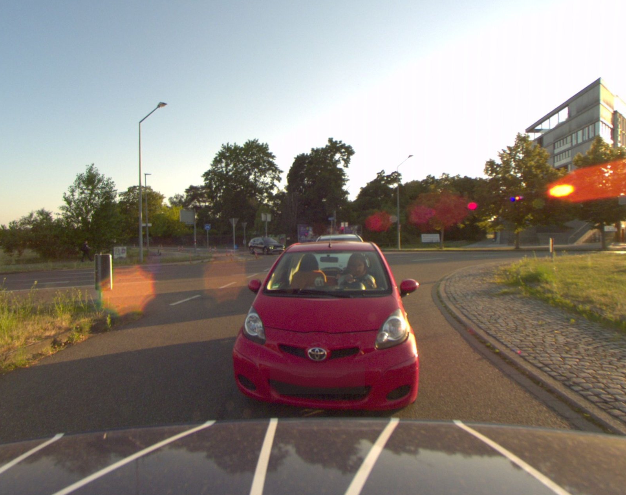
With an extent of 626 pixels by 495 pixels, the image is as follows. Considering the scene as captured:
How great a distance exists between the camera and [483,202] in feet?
144

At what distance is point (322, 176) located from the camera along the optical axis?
47940mm

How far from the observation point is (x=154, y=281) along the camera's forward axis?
1386cm

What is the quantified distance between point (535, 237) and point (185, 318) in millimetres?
70453

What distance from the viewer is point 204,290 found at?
11187 millimetres

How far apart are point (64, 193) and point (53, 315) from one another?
84.0ft

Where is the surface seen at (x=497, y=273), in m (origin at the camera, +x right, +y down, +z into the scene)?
(6.73, 0.94, 14.19)

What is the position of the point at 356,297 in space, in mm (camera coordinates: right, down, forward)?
(481, 583, 4319)

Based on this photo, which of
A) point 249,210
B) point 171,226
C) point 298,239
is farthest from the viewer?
point 171,226

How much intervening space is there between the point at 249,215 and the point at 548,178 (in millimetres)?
44657

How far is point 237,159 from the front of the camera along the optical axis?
72.3 metres

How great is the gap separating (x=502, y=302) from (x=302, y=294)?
557 centimetres

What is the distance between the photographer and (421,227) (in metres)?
78.1

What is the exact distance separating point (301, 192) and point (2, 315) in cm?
4601

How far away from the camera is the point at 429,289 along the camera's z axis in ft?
35.7

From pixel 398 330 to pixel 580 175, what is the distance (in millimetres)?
50486

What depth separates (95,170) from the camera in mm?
27714

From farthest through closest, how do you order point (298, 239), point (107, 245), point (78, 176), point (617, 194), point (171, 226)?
point (171, 226), point (298, 239), point (617, 194), point (107, 245), point (78, 176)

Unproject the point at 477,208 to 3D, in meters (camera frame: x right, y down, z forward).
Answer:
(19.32, -4.76, 45.40)

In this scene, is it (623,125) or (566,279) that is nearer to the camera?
(566,279)

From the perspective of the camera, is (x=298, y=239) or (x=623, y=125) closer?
(x=298, y=239)

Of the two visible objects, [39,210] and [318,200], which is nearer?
[39,210]

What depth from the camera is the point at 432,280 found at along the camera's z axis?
13030 mm
